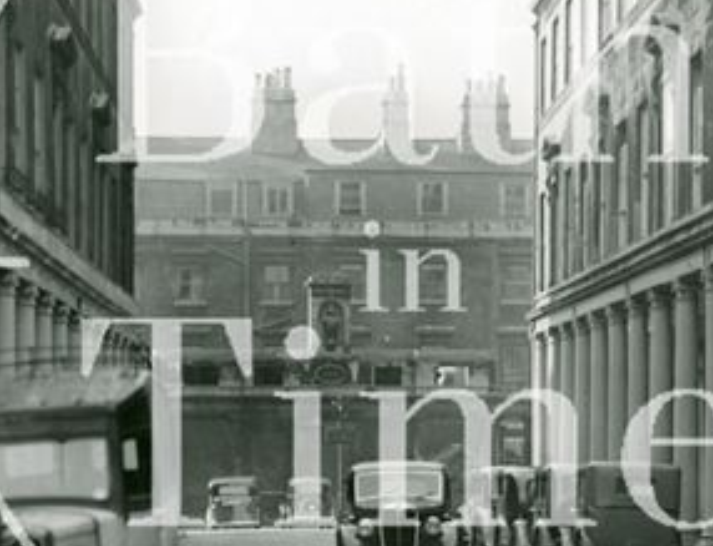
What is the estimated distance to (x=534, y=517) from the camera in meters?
26.9

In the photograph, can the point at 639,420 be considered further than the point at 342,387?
No

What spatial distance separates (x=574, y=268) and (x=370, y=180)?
17640mm

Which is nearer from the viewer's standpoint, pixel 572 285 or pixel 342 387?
pixel 572 285

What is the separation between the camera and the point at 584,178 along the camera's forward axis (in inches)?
1598

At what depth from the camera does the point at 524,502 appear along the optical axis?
28.1 metres

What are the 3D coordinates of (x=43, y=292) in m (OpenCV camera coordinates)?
(-4.15, 0.27, 24.28)

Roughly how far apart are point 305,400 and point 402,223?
7528mm

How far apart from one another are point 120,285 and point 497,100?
68.7 ft

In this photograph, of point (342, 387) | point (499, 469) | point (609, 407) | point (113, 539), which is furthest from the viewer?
point (342, 387)

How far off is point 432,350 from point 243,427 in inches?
266

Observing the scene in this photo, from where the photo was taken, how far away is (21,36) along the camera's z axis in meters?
24.2

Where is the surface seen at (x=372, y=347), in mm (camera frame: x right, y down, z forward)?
(493, 2262, 54921)

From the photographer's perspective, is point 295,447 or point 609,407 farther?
point 295,447

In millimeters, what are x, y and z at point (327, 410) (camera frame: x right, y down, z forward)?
(-860, 4130, 54716)

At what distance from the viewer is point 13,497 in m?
12.3

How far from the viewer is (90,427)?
1267 centimetres

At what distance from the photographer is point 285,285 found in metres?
56.9

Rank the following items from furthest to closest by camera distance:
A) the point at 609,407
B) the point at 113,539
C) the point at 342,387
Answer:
the point at 342,387 → the point at 609,407 → the point at 113,539

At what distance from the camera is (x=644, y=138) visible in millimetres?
34484

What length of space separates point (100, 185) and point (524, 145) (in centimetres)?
2442

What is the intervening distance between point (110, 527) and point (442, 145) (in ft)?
159

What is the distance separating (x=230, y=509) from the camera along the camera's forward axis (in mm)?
51071
